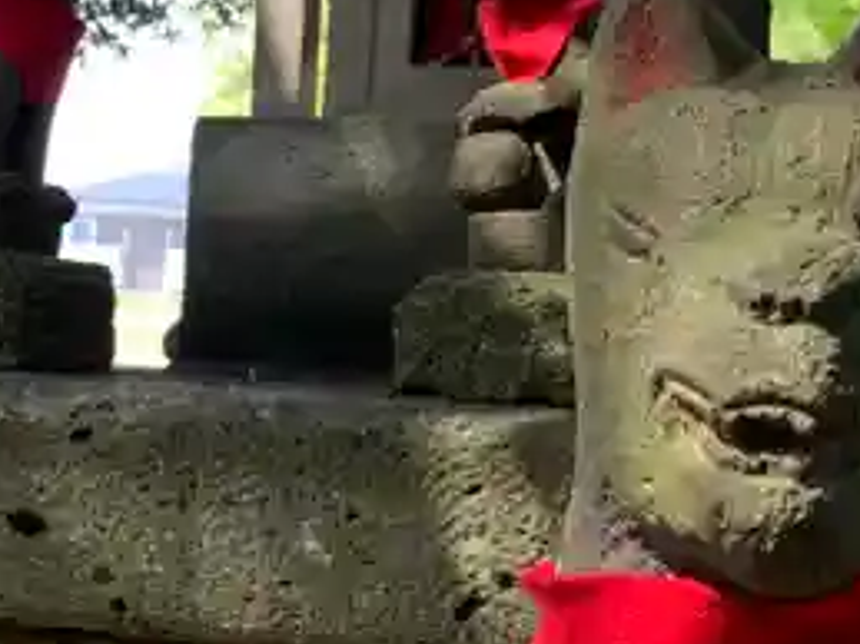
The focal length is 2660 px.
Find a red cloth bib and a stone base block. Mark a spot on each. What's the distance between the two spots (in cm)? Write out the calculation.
Red cloth bib: pixel (28, 34), depth ≈ 245.0 cm
Stone base block: pixel (313, 240), depth ≈ 269.3 cm
Difference across the image ≈ 31.3 cm
Depth difference = 269.3 - 245.0 = 24.3 cm
Total distance = sqrt(difference across the image^2 + depth difference^2) = sqrt(31.3^2 + 24.3^2) = 39.6 cm
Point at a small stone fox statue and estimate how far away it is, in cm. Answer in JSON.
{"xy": [526, 84], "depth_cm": 234.4}
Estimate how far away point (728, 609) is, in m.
1.666
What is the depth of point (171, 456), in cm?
206.8
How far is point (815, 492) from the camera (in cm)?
161.0
